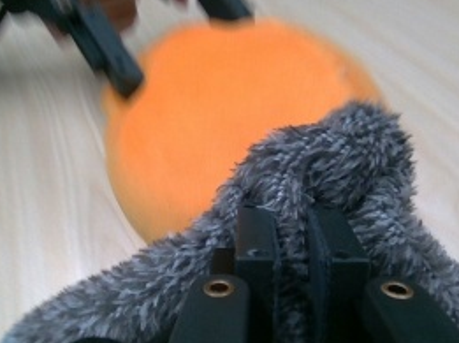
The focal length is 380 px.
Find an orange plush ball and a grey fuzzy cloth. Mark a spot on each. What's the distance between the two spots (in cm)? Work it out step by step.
Orange plush ball: at (247, 78), depth ≈ 14.5 cm
Grey fuzzy cloth: at (335, 162), depth ≈ 9.1 cm
Difference in the image plane ≈ 4.3 cm
Depth difference = 14.5 - 9.1 = 5.4 cm
Distance = sqrt(difference in the image plane^2 + depth difference^2) = sqrt(4.3^2 + 5.4^2) = 6.9 cm
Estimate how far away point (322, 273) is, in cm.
7.4
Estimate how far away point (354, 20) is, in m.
0.34
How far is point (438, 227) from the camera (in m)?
0.20
